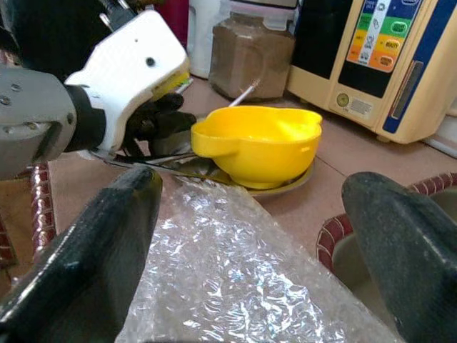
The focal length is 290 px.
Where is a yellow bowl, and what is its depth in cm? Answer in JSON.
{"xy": [258, 146], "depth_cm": 22.3}
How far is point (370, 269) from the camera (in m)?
0.087
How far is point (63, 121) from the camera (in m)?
0.169
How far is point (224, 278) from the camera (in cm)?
14.8
